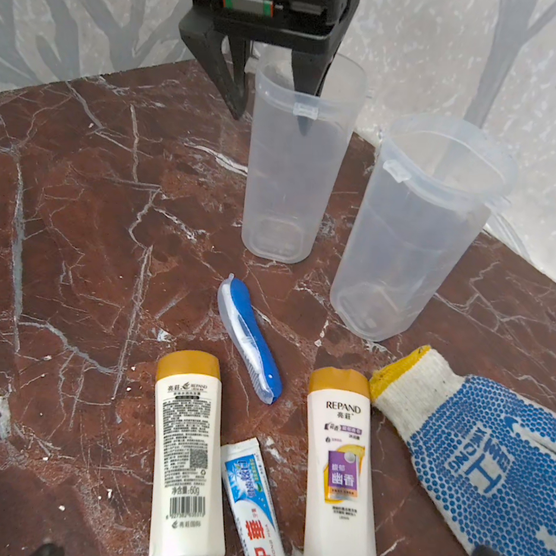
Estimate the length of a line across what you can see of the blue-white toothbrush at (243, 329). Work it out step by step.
True size ≈ 10.3 cm
Edges: (225, 279), (272, 404)
Size in pixels = √((272 - 225)² + (404 - 279)²) = 134 px
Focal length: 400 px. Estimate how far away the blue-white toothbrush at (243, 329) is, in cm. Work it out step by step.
Distance = focal length · true size / size in pixels = 400 · 10.3 / 134 = 30.7 cm
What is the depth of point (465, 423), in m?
0.29
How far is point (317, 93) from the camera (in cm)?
25.3
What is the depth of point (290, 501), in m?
0.25
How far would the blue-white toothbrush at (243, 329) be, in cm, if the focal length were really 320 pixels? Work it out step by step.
Distance = focal length · true size / size in pixels = 320 · 10.3 / 134 = 24.6 cm
